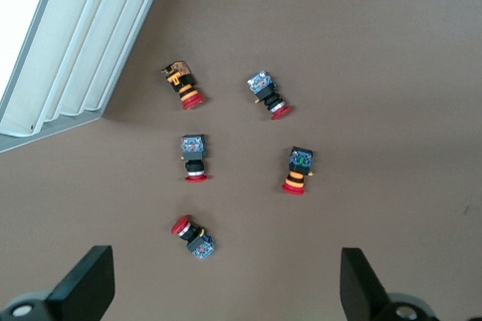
The range from the camera to the white slotted rack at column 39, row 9 is 13.9 in.
In this image, the white slotted rack sits on the gripper's left.
In gripper coordinates, the vertical delta from the gripper's pointing axis to the white slotted rack is 5.9 in up.
